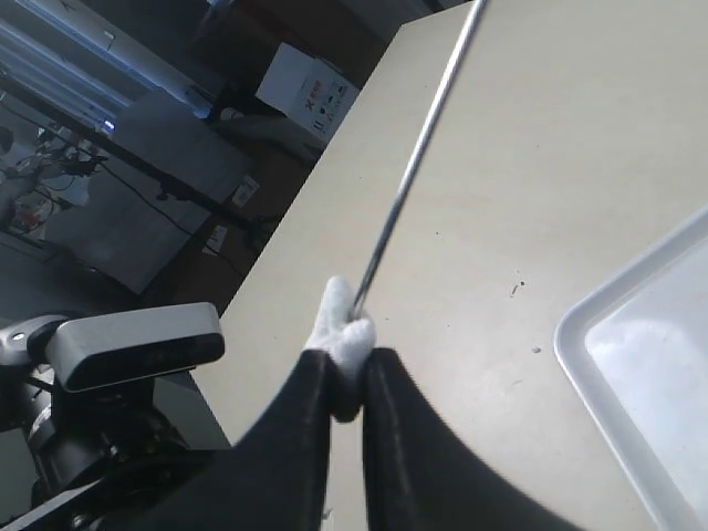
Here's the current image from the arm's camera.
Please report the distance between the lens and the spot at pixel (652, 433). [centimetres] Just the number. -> 32.1
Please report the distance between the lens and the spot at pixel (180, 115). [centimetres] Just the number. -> 206.1
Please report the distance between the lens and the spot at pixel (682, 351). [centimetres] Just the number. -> 33.2
